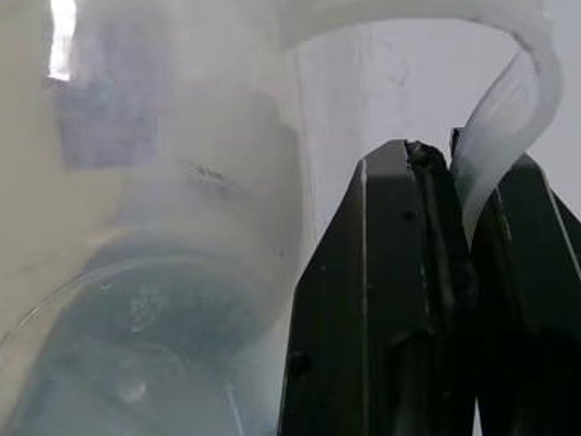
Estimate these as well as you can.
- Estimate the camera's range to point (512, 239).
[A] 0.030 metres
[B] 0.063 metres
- [B]
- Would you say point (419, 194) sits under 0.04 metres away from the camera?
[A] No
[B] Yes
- [A]
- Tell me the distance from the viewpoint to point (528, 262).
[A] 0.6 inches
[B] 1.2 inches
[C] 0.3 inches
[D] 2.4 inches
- [D]
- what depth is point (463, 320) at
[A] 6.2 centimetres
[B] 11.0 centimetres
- [A]
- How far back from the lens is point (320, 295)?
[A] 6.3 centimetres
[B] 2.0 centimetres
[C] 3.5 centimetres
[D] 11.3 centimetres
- [A]
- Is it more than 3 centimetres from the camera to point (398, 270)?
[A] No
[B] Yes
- [B]
